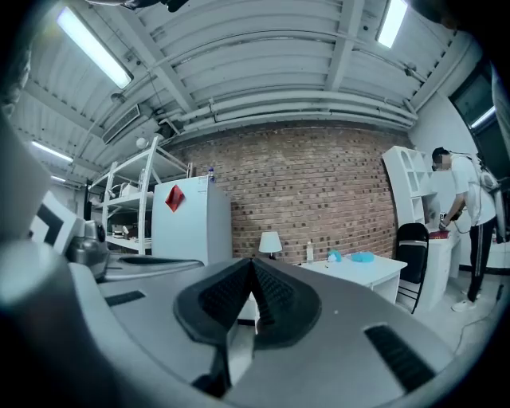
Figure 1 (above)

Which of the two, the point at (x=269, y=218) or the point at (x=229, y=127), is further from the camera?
the point at (x=229, y=127)
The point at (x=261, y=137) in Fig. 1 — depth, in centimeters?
~140.9cm
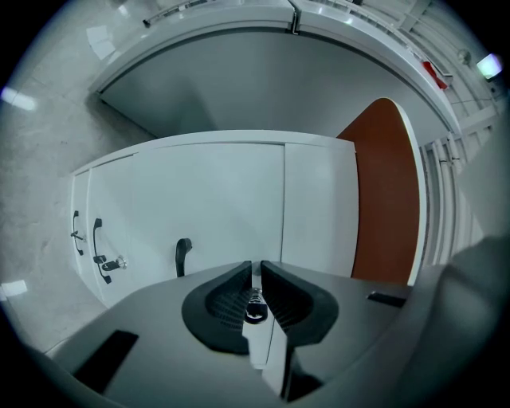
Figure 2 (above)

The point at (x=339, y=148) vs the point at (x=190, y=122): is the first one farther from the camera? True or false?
false
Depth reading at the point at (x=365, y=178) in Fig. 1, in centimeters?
~112.1cm
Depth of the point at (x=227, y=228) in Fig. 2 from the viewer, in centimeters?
~10.7cm
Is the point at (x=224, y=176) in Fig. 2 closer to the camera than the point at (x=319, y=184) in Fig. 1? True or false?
true
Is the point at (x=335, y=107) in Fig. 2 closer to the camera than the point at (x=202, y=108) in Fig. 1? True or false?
true
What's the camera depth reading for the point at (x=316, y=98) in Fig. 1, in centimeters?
~113.7cm
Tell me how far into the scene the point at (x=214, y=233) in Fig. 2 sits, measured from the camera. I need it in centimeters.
~10.6cm
